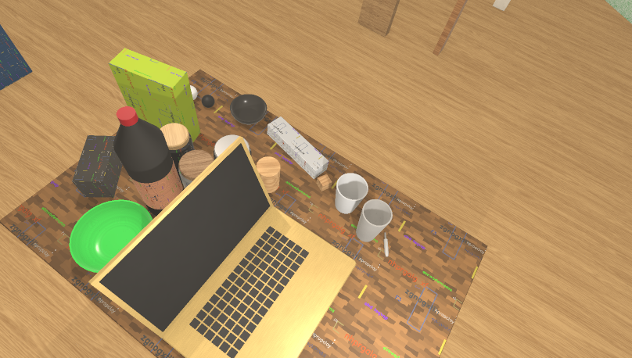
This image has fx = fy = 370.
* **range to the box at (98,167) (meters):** 0.824
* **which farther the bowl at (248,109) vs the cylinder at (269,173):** bowl
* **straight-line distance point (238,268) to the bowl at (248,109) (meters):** 0.461
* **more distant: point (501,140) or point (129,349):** point (501,140)
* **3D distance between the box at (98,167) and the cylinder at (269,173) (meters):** 0.377
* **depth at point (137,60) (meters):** 0.812
